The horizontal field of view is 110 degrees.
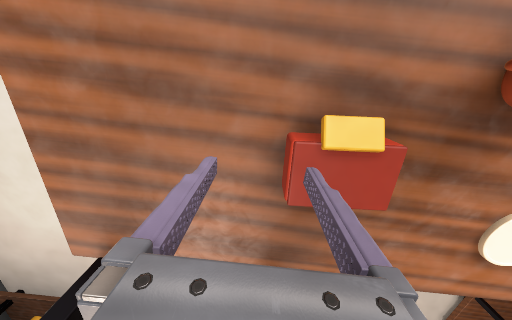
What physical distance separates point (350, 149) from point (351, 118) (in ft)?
0.118

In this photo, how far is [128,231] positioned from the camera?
13.74 inches

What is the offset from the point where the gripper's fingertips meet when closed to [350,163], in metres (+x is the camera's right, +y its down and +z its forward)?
(0.110, -0.005, 0.053)

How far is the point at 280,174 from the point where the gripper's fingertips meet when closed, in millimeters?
129

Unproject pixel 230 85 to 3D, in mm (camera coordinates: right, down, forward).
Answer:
(-34, -100, 243)

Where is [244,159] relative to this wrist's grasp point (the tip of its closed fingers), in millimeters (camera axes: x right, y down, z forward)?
(-23, -10, 115)

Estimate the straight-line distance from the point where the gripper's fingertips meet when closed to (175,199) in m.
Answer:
0.085

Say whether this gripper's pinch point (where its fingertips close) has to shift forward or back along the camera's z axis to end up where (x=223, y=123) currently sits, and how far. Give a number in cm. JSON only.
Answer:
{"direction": "forward", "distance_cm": 9.5}

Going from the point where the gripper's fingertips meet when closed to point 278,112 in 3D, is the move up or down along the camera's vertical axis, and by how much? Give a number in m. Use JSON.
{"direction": "up", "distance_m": 0.076}

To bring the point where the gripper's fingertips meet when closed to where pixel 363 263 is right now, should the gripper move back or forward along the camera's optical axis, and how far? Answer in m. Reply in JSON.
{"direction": "back", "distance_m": 0.093}

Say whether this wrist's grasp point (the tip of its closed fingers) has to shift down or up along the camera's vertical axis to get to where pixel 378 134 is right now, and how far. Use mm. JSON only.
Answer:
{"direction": "up", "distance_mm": 39}

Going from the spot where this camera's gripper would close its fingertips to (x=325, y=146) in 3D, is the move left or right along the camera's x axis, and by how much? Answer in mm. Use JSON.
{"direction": "right", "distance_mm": 75}

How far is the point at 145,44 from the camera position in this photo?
228 millimetres

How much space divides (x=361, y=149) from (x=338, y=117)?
1.76 inches

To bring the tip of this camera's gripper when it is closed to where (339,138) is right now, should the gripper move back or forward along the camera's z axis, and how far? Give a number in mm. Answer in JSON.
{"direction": "forward", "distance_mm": 39}

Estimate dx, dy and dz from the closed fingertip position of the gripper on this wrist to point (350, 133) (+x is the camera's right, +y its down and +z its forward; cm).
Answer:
(10.3, -4.0, 3.9)

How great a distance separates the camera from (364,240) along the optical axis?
86 millimetres

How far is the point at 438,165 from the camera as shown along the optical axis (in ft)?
0.904

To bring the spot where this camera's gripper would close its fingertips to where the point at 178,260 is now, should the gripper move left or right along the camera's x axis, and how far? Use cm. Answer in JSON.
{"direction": "left", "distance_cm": 2.9}

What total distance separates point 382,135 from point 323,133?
0.066 m
